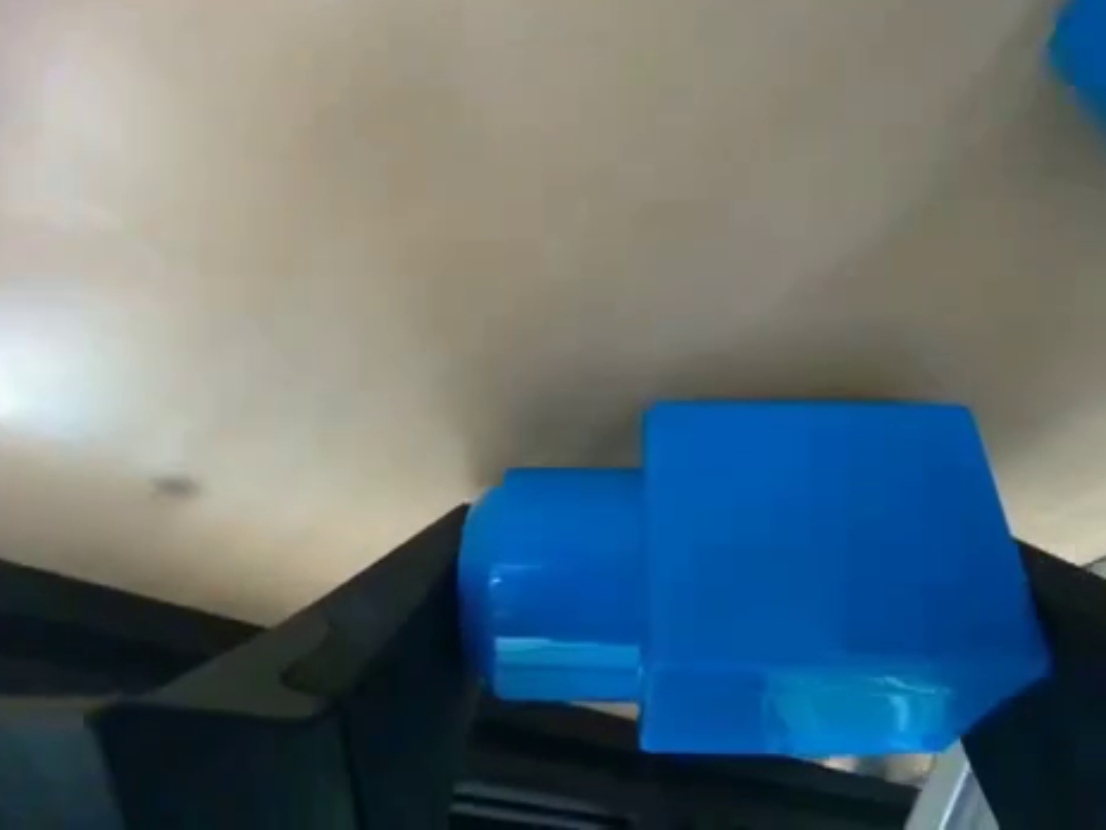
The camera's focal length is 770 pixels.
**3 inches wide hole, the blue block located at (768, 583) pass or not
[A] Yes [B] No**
A

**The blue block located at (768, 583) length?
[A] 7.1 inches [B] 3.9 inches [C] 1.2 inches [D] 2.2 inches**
D

